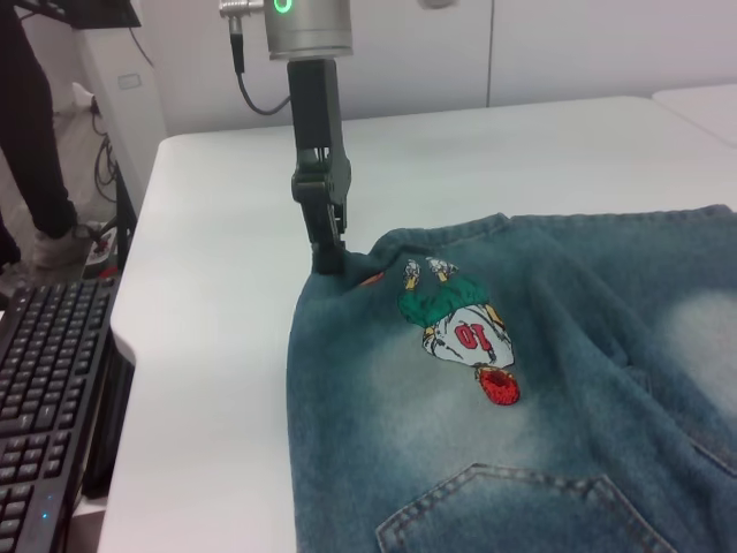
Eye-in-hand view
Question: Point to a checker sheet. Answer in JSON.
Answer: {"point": null}

Question: How much distance separates the camera from the surface at column 600, row 255 (cm)? Answer in JSON.
Answer: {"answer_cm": 51.4}

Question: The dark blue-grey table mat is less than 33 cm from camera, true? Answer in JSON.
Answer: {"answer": null}

Question: Along the viewing direction, how far away is the keyboard (cm)? Answer in JSON.
Answer: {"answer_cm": 67.2}

